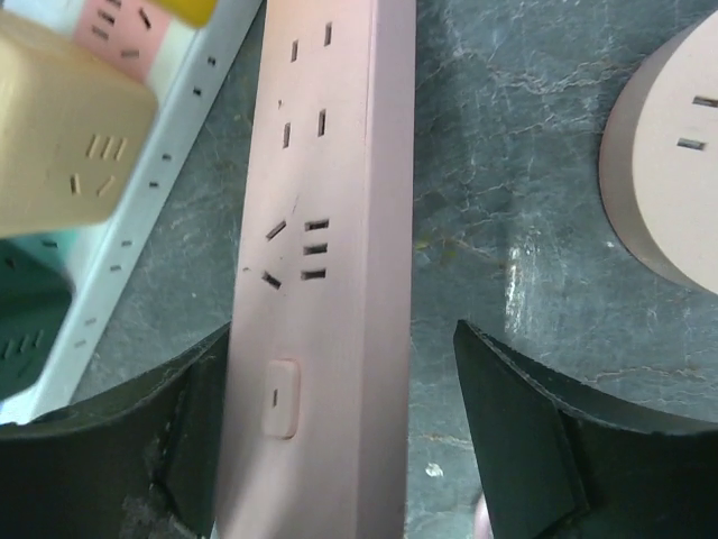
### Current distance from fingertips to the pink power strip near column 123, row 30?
roughly 13.6 centimetres

